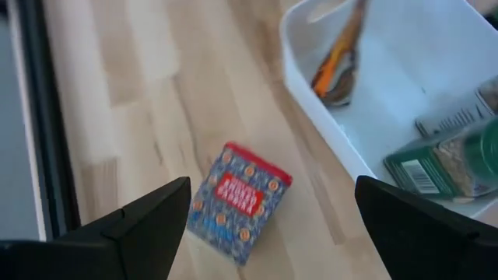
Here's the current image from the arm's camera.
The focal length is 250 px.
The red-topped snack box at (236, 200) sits 10.0 centimeters from the gripper's fingertips.
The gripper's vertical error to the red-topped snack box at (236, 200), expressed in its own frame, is 5.8 centimeters down.
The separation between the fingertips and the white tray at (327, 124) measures 12.5 centimeters.
